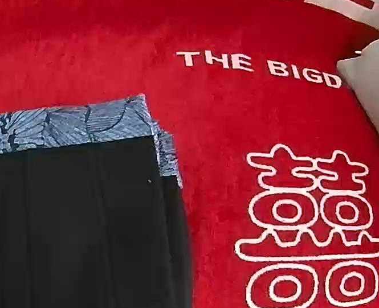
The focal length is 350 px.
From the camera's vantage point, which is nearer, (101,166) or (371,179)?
(101,166)

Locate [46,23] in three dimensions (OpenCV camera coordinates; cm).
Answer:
(-16.0, -17.1, 38.7)

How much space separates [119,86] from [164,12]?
0.391 ft

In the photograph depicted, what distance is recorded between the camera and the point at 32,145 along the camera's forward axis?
246 millimetres

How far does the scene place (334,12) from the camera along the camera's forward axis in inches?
17.14

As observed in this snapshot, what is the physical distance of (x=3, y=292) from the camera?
0.655ft

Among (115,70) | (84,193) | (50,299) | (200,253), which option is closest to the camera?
(50,299)

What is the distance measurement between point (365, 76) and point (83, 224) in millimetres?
421

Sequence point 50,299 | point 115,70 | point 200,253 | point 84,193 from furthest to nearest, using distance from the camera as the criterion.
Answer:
point 115,70
point 200,253
point 84,193
point 50,299

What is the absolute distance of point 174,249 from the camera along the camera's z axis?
9.35 inches

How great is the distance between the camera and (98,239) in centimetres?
22.5

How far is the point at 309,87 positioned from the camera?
17.28 inches

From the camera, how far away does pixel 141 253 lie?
22.5 cm

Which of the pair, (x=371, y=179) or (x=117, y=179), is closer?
(x=117, y=179)

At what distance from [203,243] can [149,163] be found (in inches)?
3.91

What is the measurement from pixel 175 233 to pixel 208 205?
86 mm

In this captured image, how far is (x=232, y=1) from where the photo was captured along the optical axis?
411 mm

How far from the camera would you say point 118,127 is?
251 mm

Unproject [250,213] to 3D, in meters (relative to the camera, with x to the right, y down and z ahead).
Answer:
(0.060, 0.054, 0.329)

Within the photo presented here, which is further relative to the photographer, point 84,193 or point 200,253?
point 200,253

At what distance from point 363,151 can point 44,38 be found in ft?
1.356

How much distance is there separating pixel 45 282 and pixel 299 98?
1.169 feet

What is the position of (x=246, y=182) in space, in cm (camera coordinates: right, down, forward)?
(5.7, 2.6, 34.5)
